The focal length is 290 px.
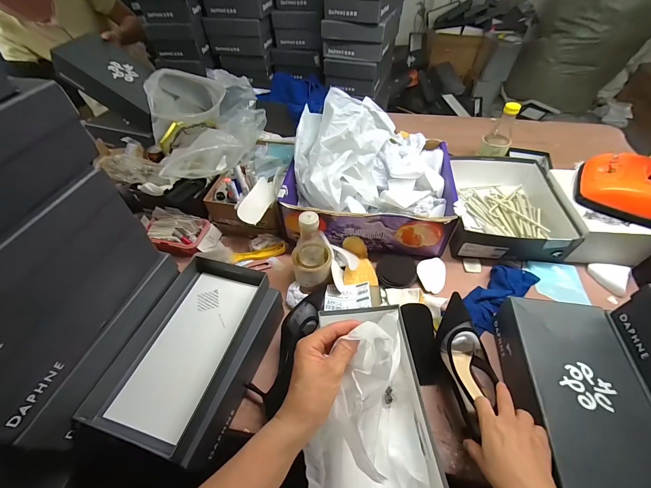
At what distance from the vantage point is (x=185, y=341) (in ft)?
1.68

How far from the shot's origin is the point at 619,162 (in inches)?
25.36

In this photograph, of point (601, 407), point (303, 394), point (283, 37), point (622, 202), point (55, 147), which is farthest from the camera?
point (283, 37)

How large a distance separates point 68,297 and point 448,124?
4.171 ft

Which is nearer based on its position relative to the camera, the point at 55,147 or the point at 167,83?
the point at 55,147

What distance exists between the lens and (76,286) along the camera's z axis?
0.36 metres

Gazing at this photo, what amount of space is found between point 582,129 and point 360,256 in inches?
39.93

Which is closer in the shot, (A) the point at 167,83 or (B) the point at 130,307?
(B) the point at 130,307

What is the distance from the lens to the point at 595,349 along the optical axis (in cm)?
48.2

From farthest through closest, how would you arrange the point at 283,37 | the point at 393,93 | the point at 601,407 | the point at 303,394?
1. the point at 393,93
2. the point at 283,37
3. the point at 601,407
4. the point at 303,394

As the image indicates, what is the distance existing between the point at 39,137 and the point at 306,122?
1.718ft

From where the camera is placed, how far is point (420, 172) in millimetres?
706

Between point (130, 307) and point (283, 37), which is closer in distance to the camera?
point (130, 307)

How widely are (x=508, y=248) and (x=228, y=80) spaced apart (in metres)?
0.85

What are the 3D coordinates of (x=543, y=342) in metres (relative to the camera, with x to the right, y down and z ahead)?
(0.366, 0.165, 0.489)

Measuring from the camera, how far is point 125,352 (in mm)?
469

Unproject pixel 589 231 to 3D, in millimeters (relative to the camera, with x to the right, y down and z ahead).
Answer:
(567, -27, 626)

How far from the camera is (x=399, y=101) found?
96.98 inches

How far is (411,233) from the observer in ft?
2.22

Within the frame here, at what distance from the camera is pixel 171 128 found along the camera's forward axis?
2.697 ft

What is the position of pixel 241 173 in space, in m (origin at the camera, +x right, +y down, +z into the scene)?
(-0.212, -0.176, 0.733)

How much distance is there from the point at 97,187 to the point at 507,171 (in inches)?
40.83

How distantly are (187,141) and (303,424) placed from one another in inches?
32.64
